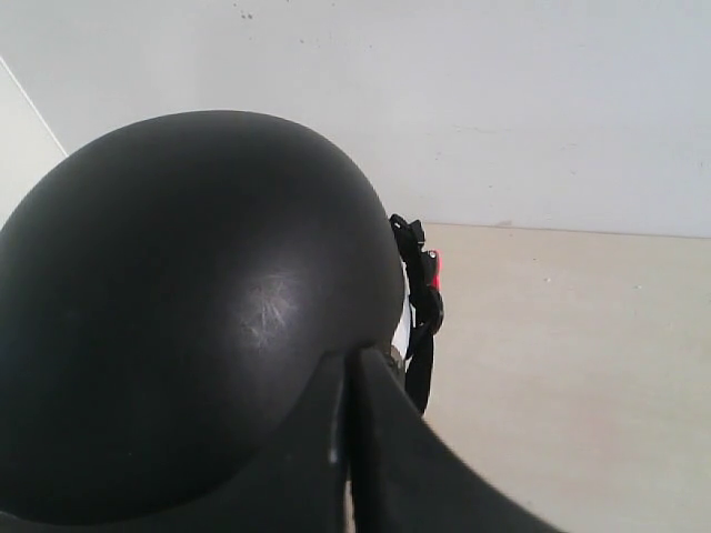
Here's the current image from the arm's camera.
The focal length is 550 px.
For this image, determine the depth of the surface at 630,150. Answer in centimeters. approx. 60.7 cm
Depth estimate for the surface at 689,142, please. Answer in centimeters. approx. 57.5 cm
what depth is the surface at 508,313 at
Answer in centimeters. approx. 64.4 cm
camera to the surface at 508,438 distance pls
Answer in centimeters. approx. 52.6 cm
How far off is the surface at 508,313 from the surface at 508,438? Answer in centimeters. approx. 16.0 cm
Distance of the surface at 197,80 from the lens? Answer in centimeters. approx. 79.1 cm
